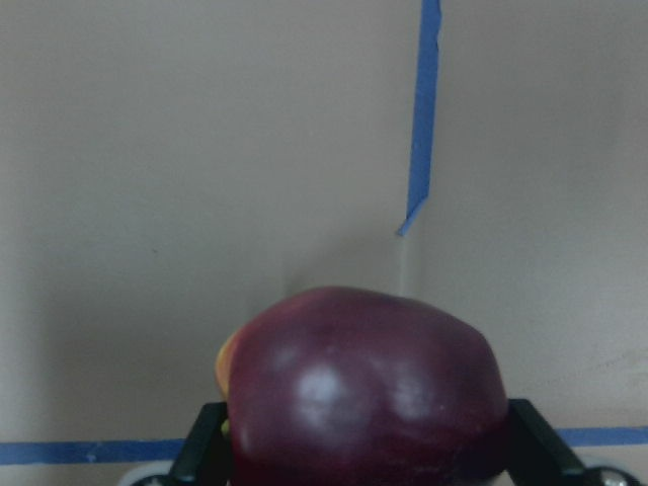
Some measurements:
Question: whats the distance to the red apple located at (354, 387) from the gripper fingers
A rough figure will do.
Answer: 4 centimetres

